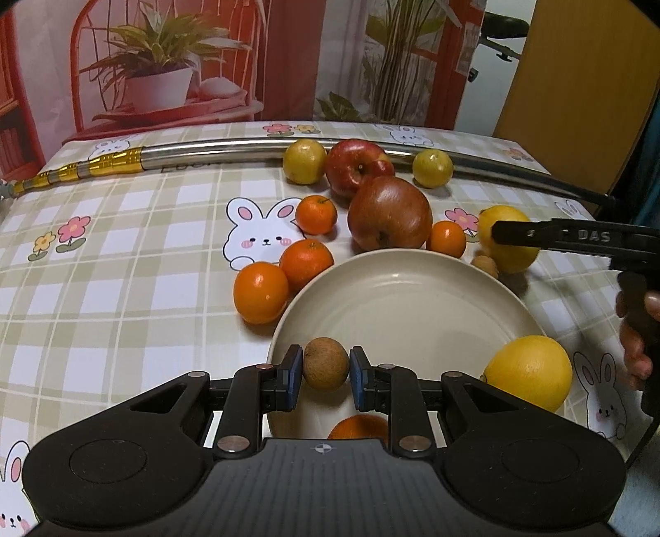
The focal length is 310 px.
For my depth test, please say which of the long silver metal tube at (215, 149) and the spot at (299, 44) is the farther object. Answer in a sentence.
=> The spot at (299, 44) lies farther out.
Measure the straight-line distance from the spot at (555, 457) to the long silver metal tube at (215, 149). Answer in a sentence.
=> It comes to 36.4 cm.
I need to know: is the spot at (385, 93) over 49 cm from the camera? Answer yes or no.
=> Yes
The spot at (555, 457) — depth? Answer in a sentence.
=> That's 4.4 cm.
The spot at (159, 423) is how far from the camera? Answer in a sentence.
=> Its depth is about 6.1 cm.
